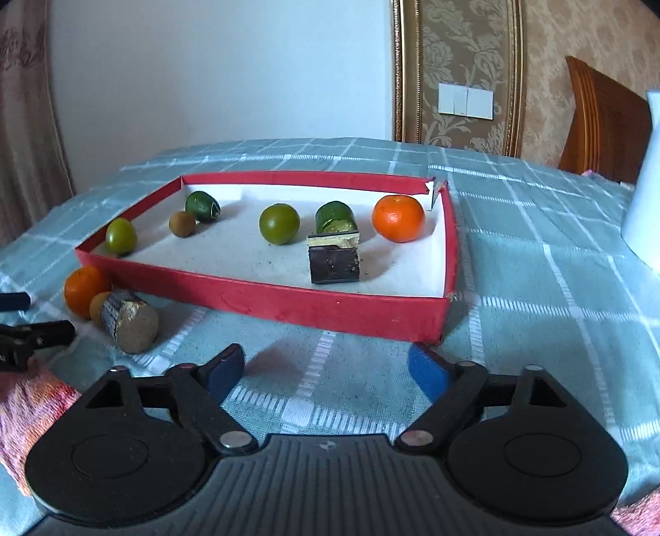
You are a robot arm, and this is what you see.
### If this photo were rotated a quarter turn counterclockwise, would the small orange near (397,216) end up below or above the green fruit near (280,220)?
above

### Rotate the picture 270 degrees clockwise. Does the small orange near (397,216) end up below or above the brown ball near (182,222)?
above

